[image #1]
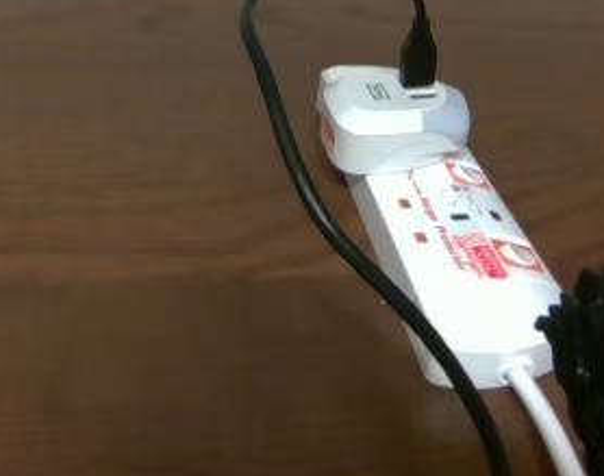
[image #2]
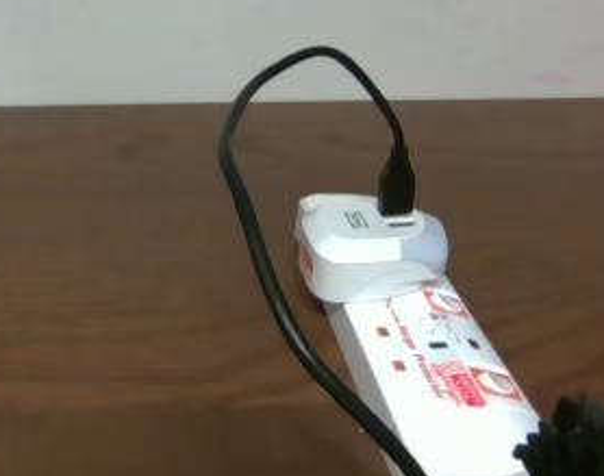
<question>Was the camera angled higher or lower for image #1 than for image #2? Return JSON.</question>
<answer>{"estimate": "lower"}</answer>
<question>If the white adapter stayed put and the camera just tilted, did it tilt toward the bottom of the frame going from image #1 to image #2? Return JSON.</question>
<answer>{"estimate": "no"}</answer>
